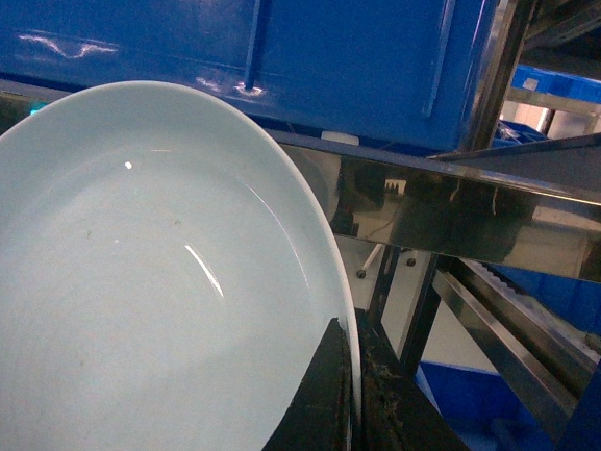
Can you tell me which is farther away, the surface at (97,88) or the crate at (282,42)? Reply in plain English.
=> Of the surface at (97,88) and the crate at (282,42), the more remote from the camera is the crate at (282,42).
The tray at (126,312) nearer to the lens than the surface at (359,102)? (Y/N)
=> Y.
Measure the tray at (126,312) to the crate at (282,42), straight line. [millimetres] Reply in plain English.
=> A straight line from the tray at (126,312) to the crate at (282,42) would be 159 mm long.
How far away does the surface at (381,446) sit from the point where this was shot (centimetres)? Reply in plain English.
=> The surface at (381,446) lies at roughly 7.0 cm from the camera.
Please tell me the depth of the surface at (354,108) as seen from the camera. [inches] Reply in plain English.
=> The surface at (354,108) lies at roughly 8.9 in from the camera.
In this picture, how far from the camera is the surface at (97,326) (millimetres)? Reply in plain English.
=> Along the camera's viewing axis, the surface at (97,326) is 133 mm out.
